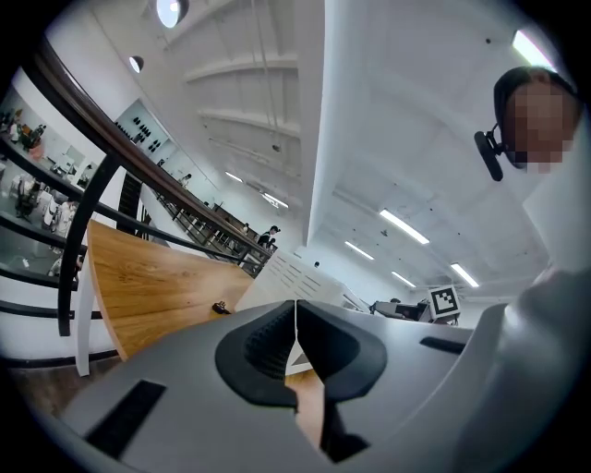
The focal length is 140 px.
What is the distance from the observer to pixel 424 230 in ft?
9.734

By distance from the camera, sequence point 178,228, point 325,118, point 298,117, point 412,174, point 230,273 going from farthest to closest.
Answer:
point 178,228
point 298,117
point 412,174
point 325,118
point 230,273

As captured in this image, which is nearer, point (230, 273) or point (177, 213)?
point (230, 273)

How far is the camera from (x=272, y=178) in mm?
5010

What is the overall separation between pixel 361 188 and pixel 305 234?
2153mm

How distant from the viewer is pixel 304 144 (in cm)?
137.8

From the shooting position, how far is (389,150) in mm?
2044

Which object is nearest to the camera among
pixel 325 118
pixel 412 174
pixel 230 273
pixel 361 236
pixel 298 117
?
pixel 230 273

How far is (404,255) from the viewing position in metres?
4.205

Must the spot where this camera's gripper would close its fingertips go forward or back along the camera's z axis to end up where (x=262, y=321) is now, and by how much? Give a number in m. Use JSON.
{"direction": "back", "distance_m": 0.038}

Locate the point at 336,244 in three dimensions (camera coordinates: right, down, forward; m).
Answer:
(1.720, 0.417, 5.531)

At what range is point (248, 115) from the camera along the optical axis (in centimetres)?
298.1

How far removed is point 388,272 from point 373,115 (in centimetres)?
554.3

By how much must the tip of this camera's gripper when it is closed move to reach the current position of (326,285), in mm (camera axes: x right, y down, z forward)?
(58, 52, 164)

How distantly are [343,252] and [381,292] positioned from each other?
232.2 cm

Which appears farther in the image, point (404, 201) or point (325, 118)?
point (404, 201)

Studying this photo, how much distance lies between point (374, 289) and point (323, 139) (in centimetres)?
563.4

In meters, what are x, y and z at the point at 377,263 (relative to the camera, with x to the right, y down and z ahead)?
(3.418, 1.226, 5.192)

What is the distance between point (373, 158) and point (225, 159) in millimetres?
5704

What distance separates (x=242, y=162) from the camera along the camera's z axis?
16.457ft

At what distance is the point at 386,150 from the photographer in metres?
2.075

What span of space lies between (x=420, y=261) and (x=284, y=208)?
5.606 m

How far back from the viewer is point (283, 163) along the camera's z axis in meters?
4.035

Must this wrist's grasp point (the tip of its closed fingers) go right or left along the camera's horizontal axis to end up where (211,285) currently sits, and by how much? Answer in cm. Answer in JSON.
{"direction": "left", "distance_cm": 31.9}

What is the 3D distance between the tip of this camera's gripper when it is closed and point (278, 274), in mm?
269

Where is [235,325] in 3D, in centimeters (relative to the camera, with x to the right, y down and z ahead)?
(-3.2, 5.0, 6.5)

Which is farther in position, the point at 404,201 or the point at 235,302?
the point at 404,201
